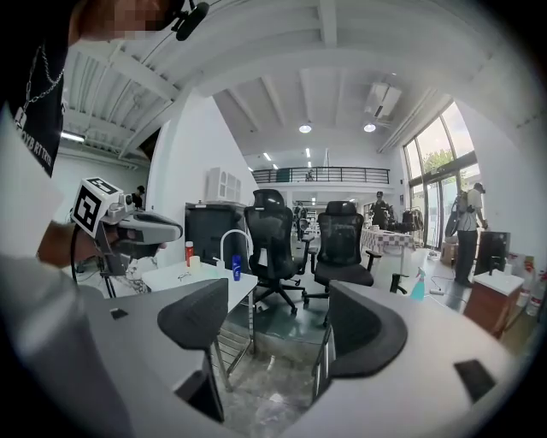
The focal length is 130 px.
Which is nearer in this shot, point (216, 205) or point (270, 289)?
point (216, 205)

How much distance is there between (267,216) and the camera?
43.08 inches

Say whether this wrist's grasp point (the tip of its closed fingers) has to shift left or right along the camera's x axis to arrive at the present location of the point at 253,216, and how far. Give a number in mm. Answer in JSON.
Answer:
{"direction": "left", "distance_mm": 191}

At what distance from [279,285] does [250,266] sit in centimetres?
42.5

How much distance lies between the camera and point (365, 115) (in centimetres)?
436.6

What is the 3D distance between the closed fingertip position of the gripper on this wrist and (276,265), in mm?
1070

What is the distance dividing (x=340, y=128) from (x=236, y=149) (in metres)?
6.117

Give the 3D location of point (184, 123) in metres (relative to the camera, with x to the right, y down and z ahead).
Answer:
(-0.930, -0.964, 0.986)

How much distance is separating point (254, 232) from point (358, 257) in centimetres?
115.9

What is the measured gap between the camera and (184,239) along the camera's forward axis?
3.793 feet

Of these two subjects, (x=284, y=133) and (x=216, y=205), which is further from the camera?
(x=284, y=133)

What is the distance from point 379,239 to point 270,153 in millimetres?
7196

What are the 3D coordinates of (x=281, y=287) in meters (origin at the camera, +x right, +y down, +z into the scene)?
(0.075, 0.785, 1.358)

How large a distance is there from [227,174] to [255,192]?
2010 mm

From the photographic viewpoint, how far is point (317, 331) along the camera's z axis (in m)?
0.841

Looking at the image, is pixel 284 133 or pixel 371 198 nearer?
pixel 371 198

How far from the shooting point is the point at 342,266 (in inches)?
47.55

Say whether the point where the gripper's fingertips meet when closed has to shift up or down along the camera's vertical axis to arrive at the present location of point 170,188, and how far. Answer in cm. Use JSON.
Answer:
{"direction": "up", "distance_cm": 31.9}

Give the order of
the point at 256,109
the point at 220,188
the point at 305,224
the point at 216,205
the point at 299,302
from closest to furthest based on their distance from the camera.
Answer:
the point at 216,205
the point at 299,302
the point at 220,188
the point at 305,224
the point at 256,109

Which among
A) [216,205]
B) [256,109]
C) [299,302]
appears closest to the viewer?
[216,205]

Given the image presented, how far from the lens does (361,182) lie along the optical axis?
5644 millimetres

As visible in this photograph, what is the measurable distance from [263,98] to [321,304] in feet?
24.139

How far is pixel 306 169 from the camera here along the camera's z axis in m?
6.784

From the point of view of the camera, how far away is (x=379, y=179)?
5428mm

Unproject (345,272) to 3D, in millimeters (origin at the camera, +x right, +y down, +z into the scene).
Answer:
(650, 504, 1050)

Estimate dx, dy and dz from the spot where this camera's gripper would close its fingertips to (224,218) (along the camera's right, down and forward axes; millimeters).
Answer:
(-467, -44, 1056)

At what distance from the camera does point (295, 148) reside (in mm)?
6571
